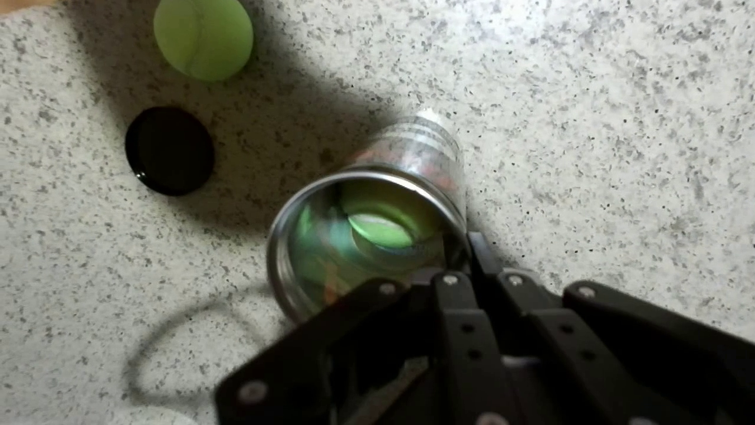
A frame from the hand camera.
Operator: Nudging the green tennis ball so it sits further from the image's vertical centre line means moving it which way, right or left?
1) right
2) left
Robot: 2
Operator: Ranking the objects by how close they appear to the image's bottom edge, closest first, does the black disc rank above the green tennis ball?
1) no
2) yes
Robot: 2
